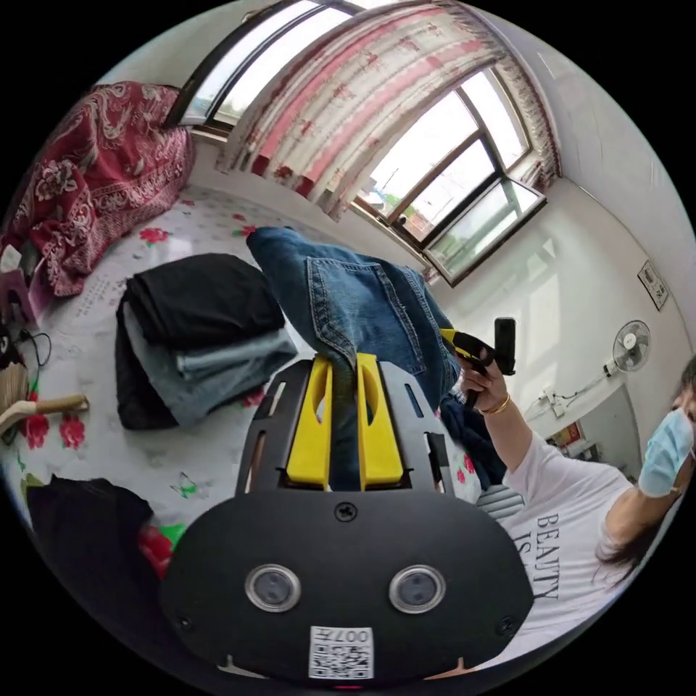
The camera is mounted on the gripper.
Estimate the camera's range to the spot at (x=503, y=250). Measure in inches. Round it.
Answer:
around 92 in
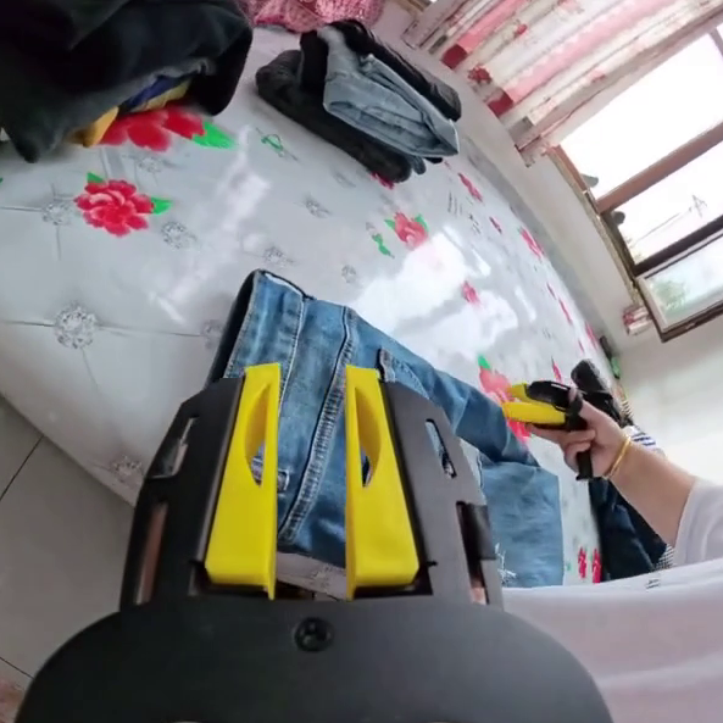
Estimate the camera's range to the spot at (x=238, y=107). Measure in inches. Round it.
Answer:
around 23 in
